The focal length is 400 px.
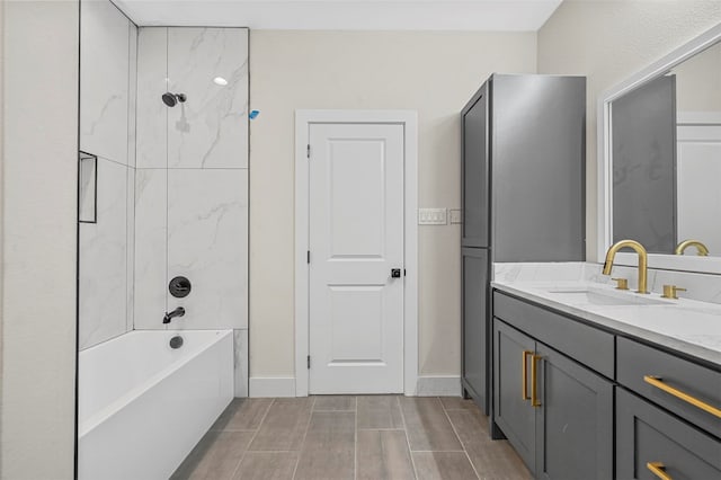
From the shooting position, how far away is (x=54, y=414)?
0.77 metres

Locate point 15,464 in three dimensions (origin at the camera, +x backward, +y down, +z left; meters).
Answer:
(-0.68, 0.38, 0.59)

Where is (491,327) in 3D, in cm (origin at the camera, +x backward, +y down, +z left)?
(-227, 50, -75)

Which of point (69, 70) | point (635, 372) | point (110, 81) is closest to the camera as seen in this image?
point (69, 70)

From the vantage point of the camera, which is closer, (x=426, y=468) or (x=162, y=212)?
(x=426, y=468)

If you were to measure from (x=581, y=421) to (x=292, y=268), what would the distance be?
6.62 ft

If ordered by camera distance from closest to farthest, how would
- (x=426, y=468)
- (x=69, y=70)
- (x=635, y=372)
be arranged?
(x=69, y=70) → (x=635, y=372) → (x=426, y=468)

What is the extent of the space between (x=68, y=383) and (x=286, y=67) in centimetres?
260

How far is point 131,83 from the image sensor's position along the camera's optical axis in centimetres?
279

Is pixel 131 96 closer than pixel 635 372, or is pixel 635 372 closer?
pixel 635 372

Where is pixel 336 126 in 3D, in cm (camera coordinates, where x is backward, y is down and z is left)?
(-287, -81, 17)

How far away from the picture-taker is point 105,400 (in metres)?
2.35

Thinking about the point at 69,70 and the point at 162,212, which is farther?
the point at 162,212

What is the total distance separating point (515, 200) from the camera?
2.27 meters

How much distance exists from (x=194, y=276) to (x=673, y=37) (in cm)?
300

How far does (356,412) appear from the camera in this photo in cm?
259

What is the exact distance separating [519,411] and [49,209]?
1.94 meters

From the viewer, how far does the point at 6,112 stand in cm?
67

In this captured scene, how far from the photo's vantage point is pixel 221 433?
2.33 m

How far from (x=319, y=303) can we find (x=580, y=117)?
2037 millimetres

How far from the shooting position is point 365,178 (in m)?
2.88

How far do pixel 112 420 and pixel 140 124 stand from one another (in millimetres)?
2166

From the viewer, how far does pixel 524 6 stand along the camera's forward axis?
2.60 metres
